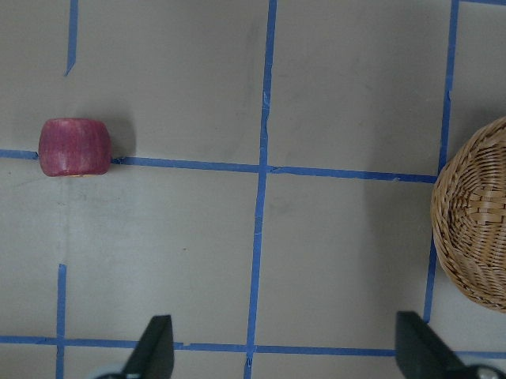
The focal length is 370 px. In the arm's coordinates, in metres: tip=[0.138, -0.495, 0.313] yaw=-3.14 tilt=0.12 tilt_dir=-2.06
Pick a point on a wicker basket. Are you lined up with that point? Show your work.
Wicker basket: at (468, 209)
Where the gripper would land: (250, 233)
Error right in the picture ~ 0.282 m
Error up in the picture ~ 0.026 m
Picture right, in the arm's axes = (cos(yaw), sin(yaw)) = (cos(-3.14), sin(-3.14)) = (-1.000, -0.002)
Picture up, in the arm's axes = (-sin(yaw), cos(yaw)) = (0.002, -1.000)
Move = error right * picture right + error up * picture up = 0.282 * (-1.000, -0.002) + 0.026 * (0.002, -1.000) = (-0.282, -0.027) m
Target = tip + move = (0.138, -0.495) + (-0.282, -0.027) = (-0.144, -0.522) m
Distance to move = sqrt((-0.282)**2 + (-0.027)**2) = 0.283 m
Lined up (within 0.02 m)? 0.283 >= 0.02, so no
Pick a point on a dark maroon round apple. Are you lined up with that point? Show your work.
Dark maroon round apple: at (74, 145)
Where the gripper would land: (250, 233)
Error right in the picture ~ -0.193 m
Error up in the picture ~ 0.108 m
Picture right, in the arm's axes = (cos(yaw), sin(yaw)) = (cos(-3.14), sin(-3.14)) = (-1.000, -0.002)
Picture up, in the arm's axes = (-sin(yaw), cos(yaw)) = (0.002, -1.000)
Move = error right * picture right + error up * picture up = -0.193 * (-1.000, -0.002) + 0.108 * (0.002, -1.000) = (0.193, -0.108) m
Target = tip + move = (0.138, -0.495) + (0.193, -0.108) = (0.331, -0.603) m
Distance to move = sqrt(0.193**2 + (-0.108)**2) = 0.221 m
Lined up (within 0.02 m)? 0.221 >= 0.02, so no
